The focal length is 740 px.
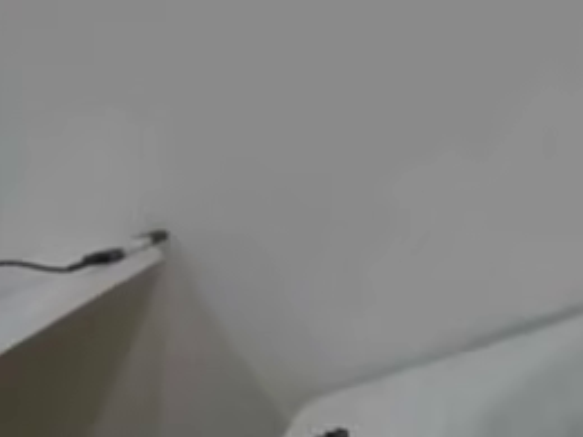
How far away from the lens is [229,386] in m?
0.83

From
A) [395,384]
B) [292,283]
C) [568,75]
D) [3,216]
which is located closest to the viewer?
[568,75]

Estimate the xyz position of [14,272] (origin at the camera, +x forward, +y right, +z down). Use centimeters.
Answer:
(83.1, -27.5, 5.7)

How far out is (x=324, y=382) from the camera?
0.80 meters

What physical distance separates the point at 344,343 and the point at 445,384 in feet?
0.47

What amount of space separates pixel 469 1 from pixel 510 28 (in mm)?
44

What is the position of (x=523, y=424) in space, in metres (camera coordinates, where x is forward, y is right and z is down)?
(0.536, 0.176, 0.158)

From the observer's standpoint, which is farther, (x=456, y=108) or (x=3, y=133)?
(x=3, y=133)

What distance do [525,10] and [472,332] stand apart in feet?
1.06

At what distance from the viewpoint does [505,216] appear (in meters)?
0.71

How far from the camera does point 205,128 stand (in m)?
0.78

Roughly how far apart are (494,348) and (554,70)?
0.903ft

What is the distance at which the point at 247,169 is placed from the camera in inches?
30.36

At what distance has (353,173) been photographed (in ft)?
2.43

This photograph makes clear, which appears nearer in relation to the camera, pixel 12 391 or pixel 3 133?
pixel 3 133

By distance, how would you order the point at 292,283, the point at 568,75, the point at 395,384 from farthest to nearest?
the point at 292,283, the point at 395,384, the point at 568,75

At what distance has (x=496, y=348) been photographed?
2.312 feet

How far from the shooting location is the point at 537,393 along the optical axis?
1.891ft

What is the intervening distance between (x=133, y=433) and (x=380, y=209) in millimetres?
390

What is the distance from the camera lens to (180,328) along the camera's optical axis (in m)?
0.83

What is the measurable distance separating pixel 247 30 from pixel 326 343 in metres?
0.32

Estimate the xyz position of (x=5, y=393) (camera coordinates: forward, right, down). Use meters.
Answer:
(0.908, -0.314, 0.199)
